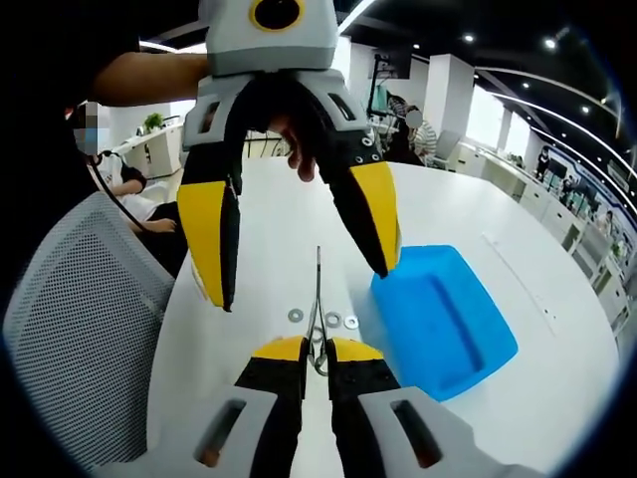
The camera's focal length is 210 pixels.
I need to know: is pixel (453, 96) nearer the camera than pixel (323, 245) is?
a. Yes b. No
b
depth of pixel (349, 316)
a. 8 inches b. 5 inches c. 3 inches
a
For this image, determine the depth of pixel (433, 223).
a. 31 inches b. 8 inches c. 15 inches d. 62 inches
c
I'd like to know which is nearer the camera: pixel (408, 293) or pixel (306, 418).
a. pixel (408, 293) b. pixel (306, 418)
b
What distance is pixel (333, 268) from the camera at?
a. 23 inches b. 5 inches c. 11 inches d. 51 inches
c
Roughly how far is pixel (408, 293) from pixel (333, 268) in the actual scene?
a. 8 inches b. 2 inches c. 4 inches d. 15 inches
c
